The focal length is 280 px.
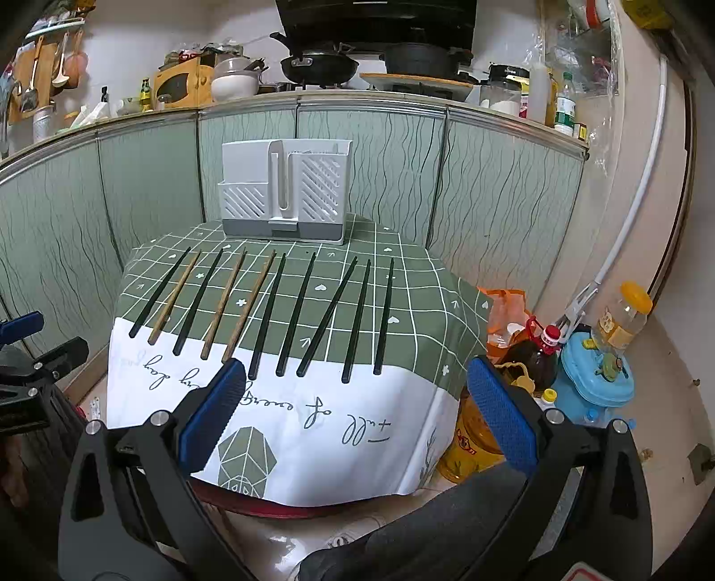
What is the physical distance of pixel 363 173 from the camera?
2.541 ft

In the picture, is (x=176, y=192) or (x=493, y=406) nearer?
(x=493, y=406)

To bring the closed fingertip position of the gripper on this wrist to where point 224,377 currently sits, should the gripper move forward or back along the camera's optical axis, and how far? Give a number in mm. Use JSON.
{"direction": "back", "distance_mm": 39}

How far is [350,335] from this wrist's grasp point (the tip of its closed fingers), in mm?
179

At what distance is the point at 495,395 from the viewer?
84mm

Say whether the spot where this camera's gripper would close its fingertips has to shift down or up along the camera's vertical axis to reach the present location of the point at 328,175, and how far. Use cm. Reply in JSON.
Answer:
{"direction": "up", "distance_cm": 21.6}

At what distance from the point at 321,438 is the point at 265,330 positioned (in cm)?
14.3

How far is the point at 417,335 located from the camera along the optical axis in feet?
1.019

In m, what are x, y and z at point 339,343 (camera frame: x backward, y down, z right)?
(-0.296, 0.062, -0.016)

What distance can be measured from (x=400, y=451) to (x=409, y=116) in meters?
0.765

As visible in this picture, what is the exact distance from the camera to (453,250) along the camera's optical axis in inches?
31.51

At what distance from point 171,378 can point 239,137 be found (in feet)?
2.877

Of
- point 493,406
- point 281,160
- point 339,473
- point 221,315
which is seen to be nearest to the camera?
point 493,406

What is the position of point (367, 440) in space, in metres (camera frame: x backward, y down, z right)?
(-0.221, 0.140, 0.012)

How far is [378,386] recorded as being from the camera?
249 millimetres

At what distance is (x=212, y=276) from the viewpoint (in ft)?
1.241

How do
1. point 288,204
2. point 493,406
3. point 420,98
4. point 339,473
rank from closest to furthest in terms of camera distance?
point 493,406, point 339,473, point 288,204, point 420,98

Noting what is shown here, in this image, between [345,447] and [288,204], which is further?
[288,204]

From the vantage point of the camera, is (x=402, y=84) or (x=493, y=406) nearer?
(x=493, y=406)

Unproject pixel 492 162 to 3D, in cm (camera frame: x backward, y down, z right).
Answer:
(-63.4, -34.0, 38.0)

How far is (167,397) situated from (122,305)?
0.670ft

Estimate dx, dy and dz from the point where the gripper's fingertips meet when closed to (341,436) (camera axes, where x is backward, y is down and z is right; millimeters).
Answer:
(-79, 91, -13)

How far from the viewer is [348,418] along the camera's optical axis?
0.724ft

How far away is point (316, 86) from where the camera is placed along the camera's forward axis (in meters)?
0.962

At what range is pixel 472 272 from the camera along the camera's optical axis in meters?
0.819

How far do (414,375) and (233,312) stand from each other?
0.227m

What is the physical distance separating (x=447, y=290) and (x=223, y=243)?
0.402m
